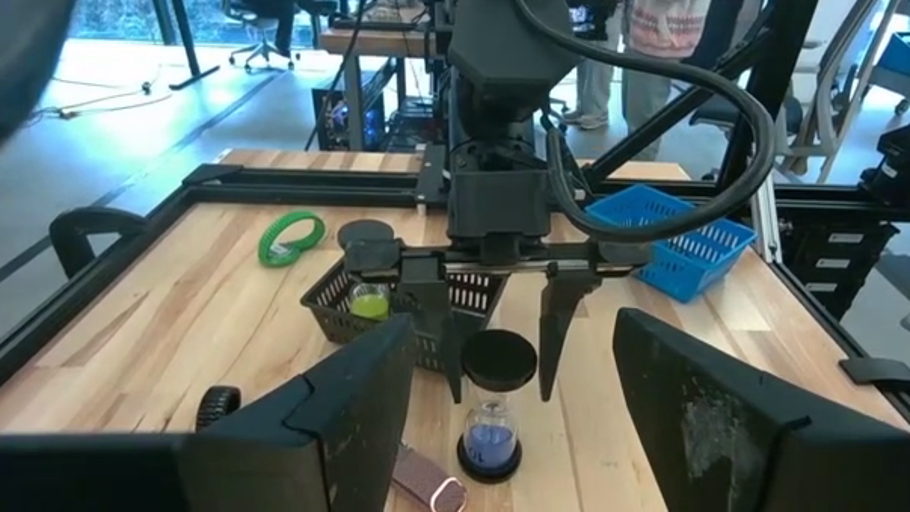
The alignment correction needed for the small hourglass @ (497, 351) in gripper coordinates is 0.2 centimetres to the right and 10.6 centimetres down.
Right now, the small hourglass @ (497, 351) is 19.2 centimetres from the gripper tips.
